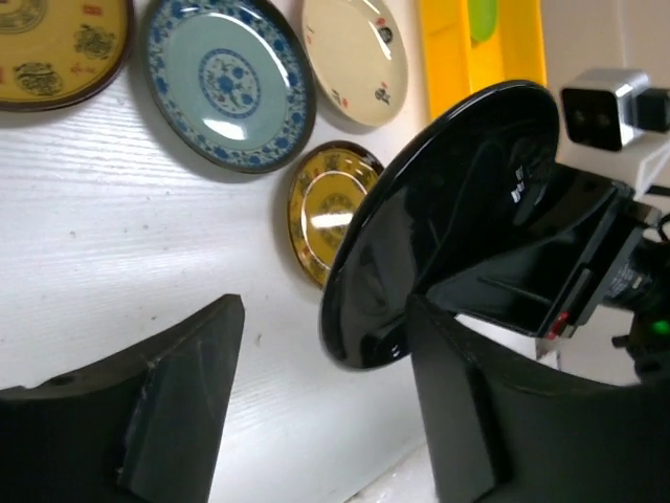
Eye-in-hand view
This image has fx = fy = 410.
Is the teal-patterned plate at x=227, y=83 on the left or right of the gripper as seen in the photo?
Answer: left
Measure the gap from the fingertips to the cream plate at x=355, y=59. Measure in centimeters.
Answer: 35.6 cm
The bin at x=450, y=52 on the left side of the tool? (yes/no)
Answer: no
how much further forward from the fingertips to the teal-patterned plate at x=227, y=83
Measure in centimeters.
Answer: 23.1 cm
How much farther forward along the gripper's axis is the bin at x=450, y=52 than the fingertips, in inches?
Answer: 16.0 in
